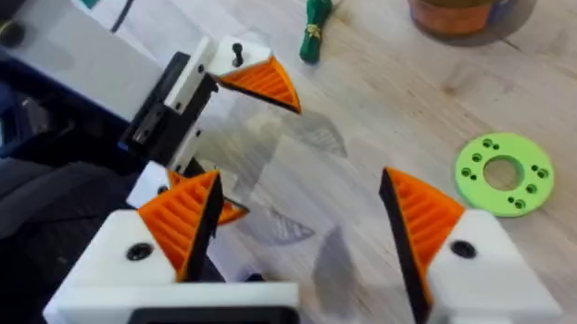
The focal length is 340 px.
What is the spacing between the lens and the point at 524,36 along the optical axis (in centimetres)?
38.6

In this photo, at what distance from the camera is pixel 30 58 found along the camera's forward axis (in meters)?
0.236

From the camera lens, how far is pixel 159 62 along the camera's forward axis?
567mm

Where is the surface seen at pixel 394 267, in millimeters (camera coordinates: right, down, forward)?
(119, 119, 381)

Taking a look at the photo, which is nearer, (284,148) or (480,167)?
(480,167)

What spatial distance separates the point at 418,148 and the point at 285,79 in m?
0.197

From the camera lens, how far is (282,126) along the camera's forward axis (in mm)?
466

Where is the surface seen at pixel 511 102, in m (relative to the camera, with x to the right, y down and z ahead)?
(0.252, -0.068, 0.376)

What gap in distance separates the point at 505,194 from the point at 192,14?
524 millimetres

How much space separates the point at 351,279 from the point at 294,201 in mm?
116

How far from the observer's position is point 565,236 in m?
0.334

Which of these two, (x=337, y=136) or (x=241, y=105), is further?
(x=241, y=105)

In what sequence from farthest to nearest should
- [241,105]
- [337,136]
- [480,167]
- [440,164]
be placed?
[241,105], [337,136], [440,164], [480,167]

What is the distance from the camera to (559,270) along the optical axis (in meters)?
0.330

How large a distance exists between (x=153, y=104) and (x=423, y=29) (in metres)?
0.335

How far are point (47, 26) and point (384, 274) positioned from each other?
38.3 centimetres

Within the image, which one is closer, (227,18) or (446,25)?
(446,25)

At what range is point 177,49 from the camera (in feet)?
1.837

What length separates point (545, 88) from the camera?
368 mm

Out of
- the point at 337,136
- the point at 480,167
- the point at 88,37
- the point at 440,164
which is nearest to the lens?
the point at 88,37

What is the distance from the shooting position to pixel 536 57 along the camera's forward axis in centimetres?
37.7

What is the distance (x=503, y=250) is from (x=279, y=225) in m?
0.340

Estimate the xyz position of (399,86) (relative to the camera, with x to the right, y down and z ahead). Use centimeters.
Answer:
(14.0, -9.5, 42.3)
